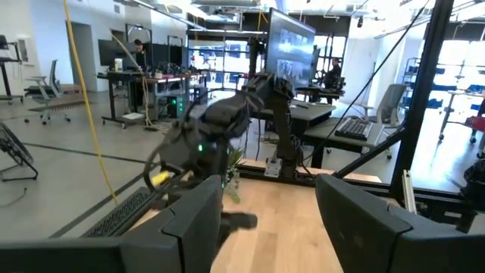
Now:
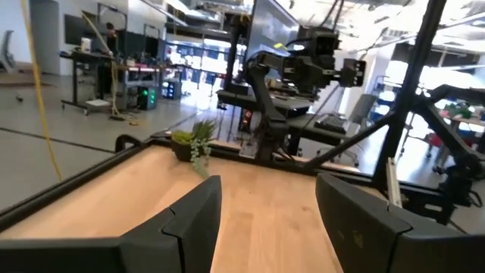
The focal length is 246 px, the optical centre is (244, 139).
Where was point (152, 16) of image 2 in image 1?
[174, 26]
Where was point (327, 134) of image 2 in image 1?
[349, 142]
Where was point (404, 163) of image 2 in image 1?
[444, 151]
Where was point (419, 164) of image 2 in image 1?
[462, 151]
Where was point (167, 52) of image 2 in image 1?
[191, 59]
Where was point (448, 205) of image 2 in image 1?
[468, 212]
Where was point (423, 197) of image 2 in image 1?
[442, 205]
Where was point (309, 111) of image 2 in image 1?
[332, 115]
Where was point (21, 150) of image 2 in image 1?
[76, 167]
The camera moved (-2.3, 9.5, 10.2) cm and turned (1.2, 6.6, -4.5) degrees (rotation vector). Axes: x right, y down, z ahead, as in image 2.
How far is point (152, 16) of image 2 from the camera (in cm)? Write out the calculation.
Same point in image 1: (174, 26)
Lens distortion: small
Corrected for the turn = (174, 26) rotated by (-1.2, -6.6, 4.5) degrees = (152, 22)
Shift in y = 22 - 16 = 6 px, too small to triangulate
Depth by eye ≈ 511.0 cm
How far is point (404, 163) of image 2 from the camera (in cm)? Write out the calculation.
Same point in image 1: (444, 151)
Lens distortion: small
Corrected for the turn = (444, 151) rotated by (-1.2, -6.6, 4.5) degrees = (400, 168)
Shift in y = 168 - 163 = 5 px, too small to triangulate
Depth by eye ≈ 419.6 cm
